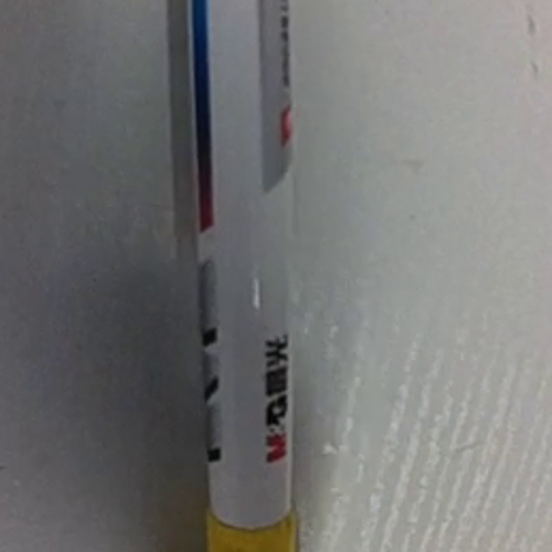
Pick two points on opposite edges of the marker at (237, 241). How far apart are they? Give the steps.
Physical size ≈ 1.1 cm
Edge pixels: (197, 243), (288, 240)
Size in pixels = √((288 − 197)² + (243 − 240)²) = 91 px
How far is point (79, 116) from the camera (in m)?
0.08
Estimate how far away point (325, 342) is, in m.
0.09
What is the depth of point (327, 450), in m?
0.10
